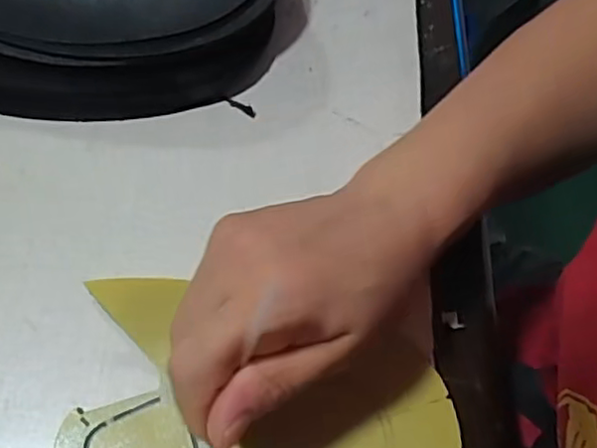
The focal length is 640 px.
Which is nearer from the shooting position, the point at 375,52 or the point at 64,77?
the point at 64,77

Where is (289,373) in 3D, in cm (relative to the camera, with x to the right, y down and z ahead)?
(-0.3, 5.4, 22.9)

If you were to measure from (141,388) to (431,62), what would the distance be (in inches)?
10.28

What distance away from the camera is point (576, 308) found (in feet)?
0.79

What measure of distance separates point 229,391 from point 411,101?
0.23m

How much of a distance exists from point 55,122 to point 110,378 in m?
0.16

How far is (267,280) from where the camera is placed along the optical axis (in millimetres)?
226

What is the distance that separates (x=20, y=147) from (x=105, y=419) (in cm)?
16.9

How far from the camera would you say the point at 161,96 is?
0.37m

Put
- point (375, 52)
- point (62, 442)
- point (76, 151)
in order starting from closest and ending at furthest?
point (62, 442) < point (76, 151) < point (375, 52)

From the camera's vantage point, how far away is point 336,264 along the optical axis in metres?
0.24

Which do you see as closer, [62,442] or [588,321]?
[588,321]

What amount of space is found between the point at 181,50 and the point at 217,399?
0.22 m

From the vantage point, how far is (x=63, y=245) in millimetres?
331

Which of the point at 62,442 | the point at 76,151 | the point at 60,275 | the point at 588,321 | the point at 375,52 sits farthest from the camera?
the point at 375,52

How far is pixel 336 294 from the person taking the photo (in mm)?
231

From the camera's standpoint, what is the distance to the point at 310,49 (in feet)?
1.32

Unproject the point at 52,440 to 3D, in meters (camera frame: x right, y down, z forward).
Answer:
(-0.114, 0.100, 0.282)

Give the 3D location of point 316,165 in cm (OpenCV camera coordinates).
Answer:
(0.9, -3.2, 36.8)

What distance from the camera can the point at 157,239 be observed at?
0.34 meters

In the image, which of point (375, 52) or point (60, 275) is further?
point (375, 52)

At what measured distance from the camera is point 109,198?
0.35m

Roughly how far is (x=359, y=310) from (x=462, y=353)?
0.11m
